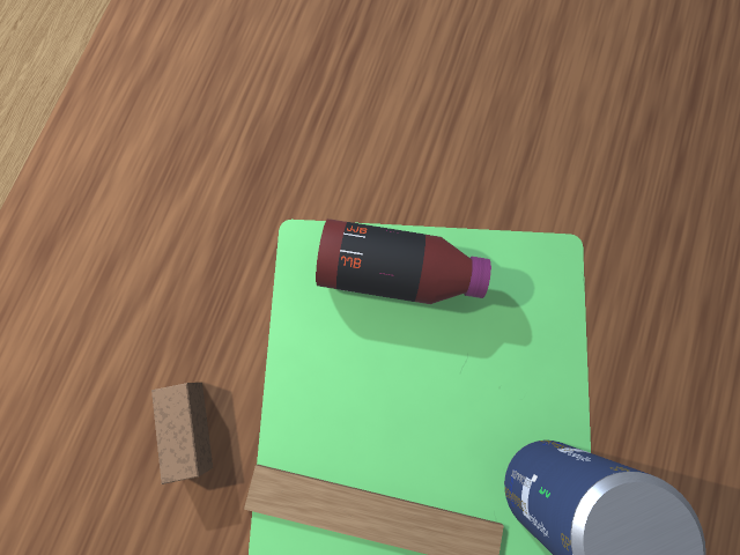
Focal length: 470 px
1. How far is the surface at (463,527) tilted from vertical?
90°.
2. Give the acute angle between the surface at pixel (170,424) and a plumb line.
90°.
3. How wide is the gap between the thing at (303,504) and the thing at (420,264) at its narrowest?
5.4 inches.
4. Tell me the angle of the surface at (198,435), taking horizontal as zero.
89°.
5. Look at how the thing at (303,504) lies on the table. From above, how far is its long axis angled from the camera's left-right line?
13°.
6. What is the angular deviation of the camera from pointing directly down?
11°.
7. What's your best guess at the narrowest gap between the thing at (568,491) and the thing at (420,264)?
4.4 inches.
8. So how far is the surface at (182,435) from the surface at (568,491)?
9.6 inches.
